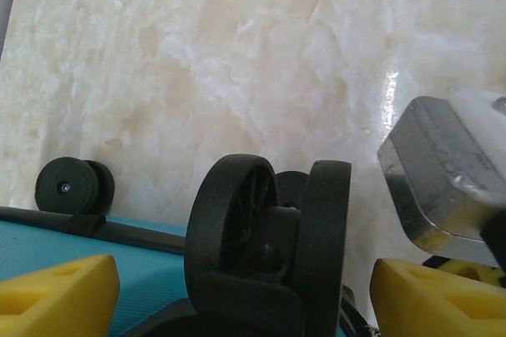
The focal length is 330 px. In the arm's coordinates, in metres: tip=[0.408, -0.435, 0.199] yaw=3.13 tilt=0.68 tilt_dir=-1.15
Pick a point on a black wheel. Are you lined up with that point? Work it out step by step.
Black wheel: at (236, 188)
Spot straight below the gripper: (244, 273)
Gap right in the picture ≈ -0.001 m
Gap up in the picture ≈ 0.025 m
Picture right, in the arm's axes = (cos(yaw), sin(yaw)) = (cos(3.13), sin(3.13)) = (-1.000, 0.012)
Picture up, in the arm's axes = (-sin(yaw), cos(yaw)) = (-0.012, -1.000)
Move = gap right · picture right + gap up · picture up = -0.001 · (-1.000, 0.012) + 0.025 · (-0.012, -1.000) = (0.001, -0.025) m
New position = tip + move = (0.408, -0.435) + (0.001, -0.025) = (0.409, -0.460) m
Distance to move = √(0.001² + (-0.025)²) = 0.025 m
Lined up (within 0.02 m)? 0.025 ≥ 0.02, so no
